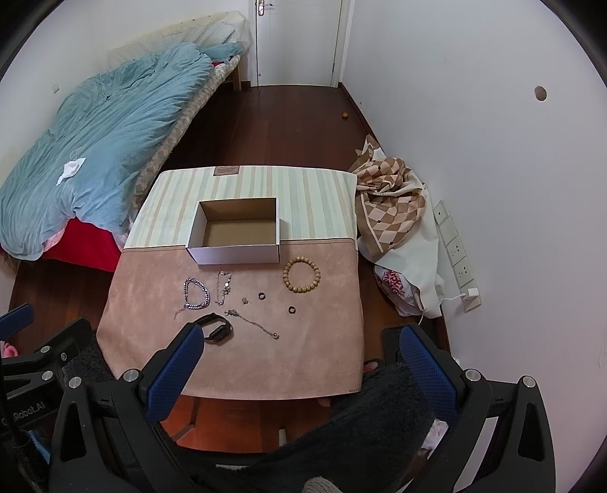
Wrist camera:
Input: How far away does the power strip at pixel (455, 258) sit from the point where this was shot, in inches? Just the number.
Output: 29.2
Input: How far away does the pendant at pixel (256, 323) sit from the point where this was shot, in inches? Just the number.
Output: 16.5
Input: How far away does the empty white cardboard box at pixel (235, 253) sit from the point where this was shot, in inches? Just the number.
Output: 17.4
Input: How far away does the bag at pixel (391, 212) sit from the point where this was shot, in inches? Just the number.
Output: 35.4
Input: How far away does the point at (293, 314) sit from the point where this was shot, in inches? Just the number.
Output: 17.1
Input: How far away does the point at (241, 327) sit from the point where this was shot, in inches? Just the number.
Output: 16.3
